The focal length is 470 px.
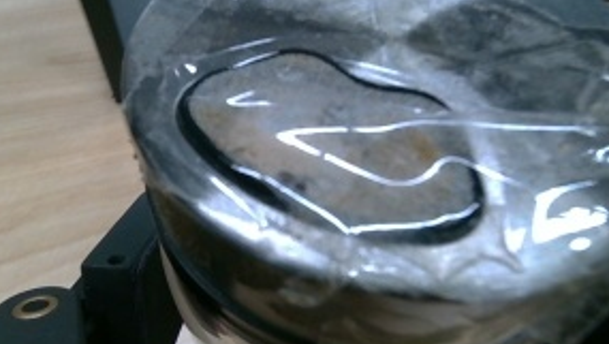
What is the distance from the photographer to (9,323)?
0.200ft

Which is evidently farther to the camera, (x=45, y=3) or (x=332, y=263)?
(x=45, y=3)

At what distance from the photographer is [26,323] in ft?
0.20

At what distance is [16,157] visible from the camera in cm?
18.5

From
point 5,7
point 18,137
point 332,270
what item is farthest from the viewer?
point 5,7

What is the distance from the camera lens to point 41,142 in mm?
191

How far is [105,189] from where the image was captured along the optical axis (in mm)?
179

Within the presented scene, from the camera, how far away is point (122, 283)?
68mm

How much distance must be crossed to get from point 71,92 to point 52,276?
0.09 metres

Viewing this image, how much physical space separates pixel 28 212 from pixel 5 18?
13.0 cm

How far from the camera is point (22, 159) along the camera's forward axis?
185 millimetres

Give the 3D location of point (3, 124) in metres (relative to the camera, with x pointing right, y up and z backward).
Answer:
(-0.129, 0.020, -0.195)

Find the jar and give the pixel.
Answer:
[394, 193]

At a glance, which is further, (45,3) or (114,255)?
(45,3)

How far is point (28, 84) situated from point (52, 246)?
0.09 metres

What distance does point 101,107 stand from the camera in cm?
20.5

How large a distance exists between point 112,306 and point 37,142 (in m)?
0.15

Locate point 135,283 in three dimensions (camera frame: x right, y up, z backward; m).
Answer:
(-0.025, -0.017, -0.069)
